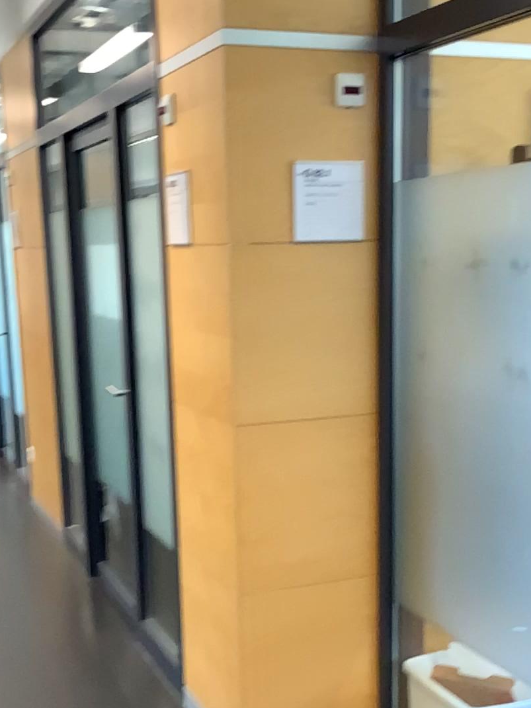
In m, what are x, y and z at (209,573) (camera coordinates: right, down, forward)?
(-0.16, 0.64, 3.04)

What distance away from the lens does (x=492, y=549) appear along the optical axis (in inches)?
101

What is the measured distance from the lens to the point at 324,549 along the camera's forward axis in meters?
3.07

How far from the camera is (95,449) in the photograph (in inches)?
185

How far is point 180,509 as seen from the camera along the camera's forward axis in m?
3.08

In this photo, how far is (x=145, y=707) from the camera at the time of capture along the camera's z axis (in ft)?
11.8

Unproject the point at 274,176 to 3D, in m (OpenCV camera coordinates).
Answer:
(0.02, -0.48, 2.91)

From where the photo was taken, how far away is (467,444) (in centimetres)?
265

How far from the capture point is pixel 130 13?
11.2ft

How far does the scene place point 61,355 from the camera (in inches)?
193

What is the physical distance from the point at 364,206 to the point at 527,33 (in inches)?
28.6

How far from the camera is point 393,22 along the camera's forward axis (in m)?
2.74

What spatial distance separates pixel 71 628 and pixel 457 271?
7.99ft

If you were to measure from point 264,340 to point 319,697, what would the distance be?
1102 millimetres

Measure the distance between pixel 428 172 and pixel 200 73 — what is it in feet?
2.37

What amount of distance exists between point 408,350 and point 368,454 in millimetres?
333

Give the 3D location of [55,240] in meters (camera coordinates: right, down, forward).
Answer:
(-0.95, -0.51, 4.87)
